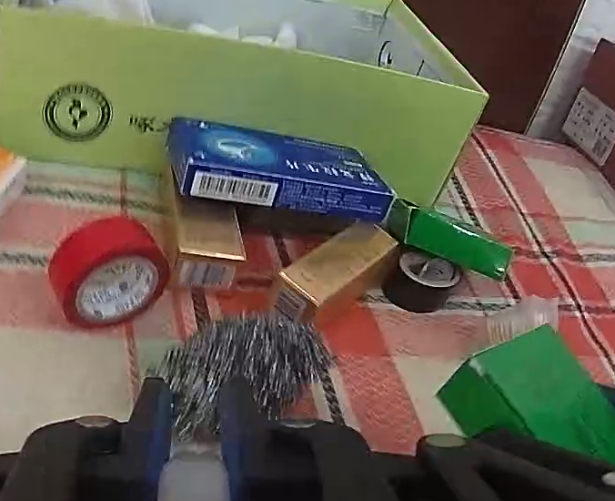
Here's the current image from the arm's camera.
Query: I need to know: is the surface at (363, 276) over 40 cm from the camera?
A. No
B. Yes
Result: A. No
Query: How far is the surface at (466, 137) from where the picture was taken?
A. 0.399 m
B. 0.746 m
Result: A. 0.399 m
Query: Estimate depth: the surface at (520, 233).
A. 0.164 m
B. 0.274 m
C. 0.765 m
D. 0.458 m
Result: D. 0.458 m
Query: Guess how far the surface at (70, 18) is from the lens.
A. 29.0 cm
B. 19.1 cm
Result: A. 29.0 cm
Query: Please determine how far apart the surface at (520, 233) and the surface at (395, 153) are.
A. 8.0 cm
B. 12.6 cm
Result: B. 12.6 cm
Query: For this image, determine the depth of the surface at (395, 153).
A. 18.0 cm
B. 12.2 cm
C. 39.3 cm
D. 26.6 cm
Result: C. 39.3 cm
